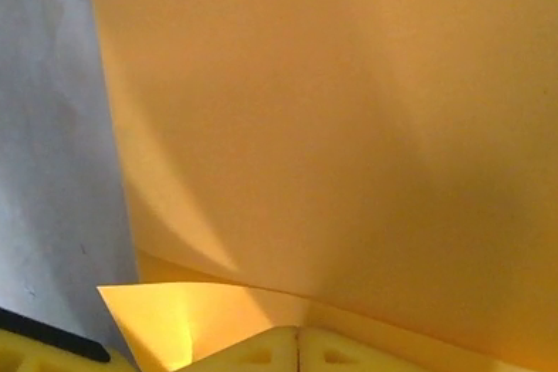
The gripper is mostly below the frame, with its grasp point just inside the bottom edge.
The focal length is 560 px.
side shift to align with the thin orange-yellow paper sheet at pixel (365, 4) (centimeters):
0.9 to the right
depth to the thin orange-yellow paper sheet (centimeters):
7.6
